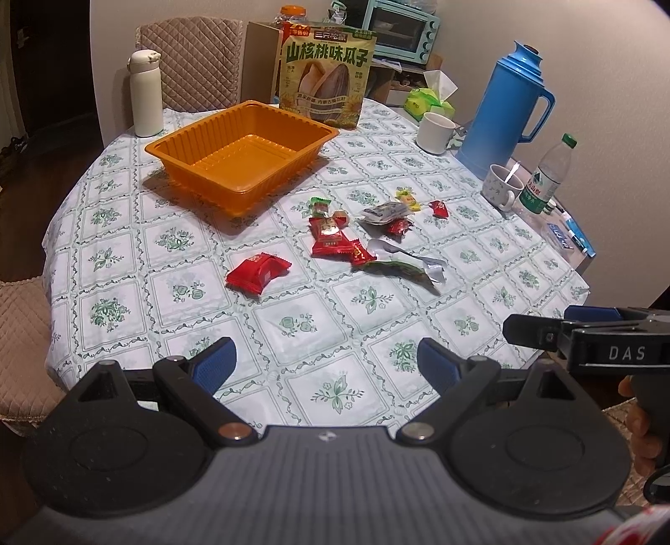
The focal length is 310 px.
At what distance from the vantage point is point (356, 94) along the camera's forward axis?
628 mm

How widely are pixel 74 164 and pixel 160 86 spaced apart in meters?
1.823

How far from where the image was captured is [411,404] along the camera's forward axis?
0.297 metres

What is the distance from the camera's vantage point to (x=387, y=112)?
32.77 inches

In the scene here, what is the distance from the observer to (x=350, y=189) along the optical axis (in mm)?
525

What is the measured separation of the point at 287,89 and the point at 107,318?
0.570 m

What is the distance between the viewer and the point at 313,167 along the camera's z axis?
55.1 centimetres

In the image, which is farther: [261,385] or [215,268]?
[215,268]

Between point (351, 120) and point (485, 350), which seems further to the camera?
point (351, 120)

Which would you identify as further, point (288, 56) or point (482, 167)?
point (482, 167)

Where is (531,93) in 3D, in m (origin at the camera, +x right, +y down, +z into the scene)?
(0.454, -0.380, 0.503)

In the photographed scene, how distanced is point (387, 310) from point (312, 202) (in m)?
0.202

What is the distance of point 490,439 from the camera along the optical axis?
5.2 centimetres

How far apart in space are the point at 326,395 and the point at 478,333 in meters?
0.222

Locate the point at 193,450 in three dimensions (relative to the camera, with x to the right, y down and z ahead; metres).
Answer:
(-0.027, 0.037, 0.050)

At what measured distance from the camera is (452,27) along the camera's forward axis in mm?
1135

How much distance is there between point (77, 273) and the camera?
312 millimetres
